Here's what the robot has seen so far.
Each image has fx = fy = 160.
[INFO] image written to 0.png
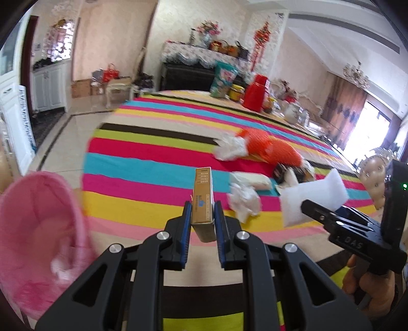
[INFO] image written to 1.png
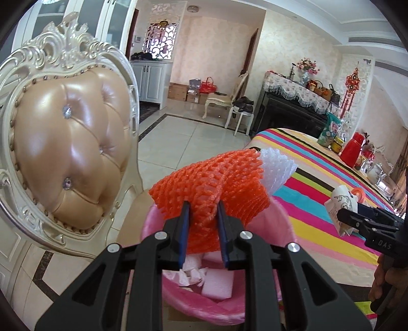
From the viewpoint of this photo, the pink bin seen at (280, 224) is 23.7 cm away.
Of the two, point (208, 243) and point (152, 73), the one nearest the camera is point (208, 243).
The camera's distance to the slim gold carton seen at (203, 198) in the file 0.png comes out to 12.5 cm.
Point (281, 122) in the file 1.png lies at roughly 226.8 cm from the camera.
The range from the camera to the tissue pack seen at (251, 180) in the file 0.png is 30.1 cm.
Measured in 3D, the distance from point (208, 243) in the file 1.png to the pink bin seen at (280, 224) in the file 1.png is 18.5 cm.
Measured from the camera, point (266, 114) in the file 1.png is 222.0 cm away.
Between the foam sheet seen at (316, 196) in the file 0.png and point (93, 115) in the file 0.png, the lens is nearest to the foam sheet seen at (316, 196) in the file 0.png.
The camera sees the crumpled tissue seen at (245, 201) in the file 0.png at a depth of 23.9 cm.
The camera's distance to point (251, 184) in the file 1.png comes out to 12.1 cm.
